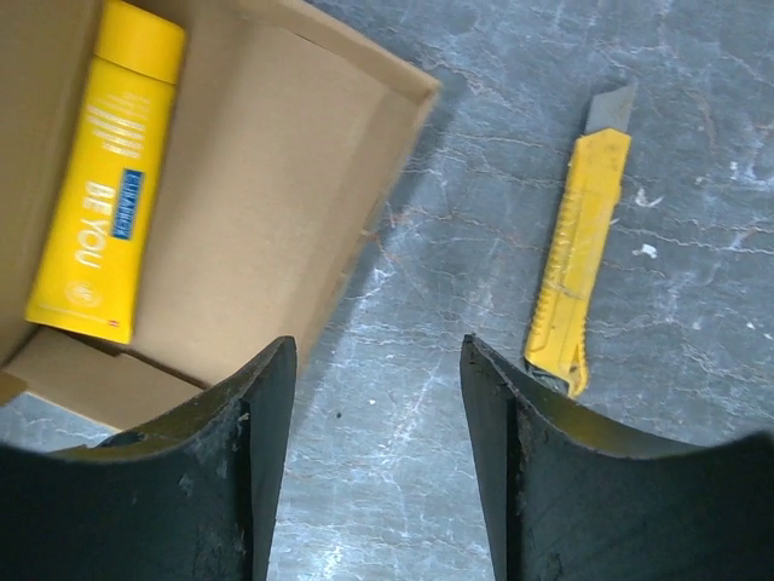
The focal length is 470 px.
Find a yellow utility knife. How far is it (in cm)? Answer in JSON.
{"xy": [578, 279], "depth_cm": 21.7}
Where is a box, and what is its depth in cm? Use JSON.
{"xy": [278, 157], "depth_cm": 22.4}
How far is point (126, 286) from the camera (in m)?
0.221
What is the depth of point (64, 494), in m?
0.044
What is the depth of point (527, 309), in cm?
23.4
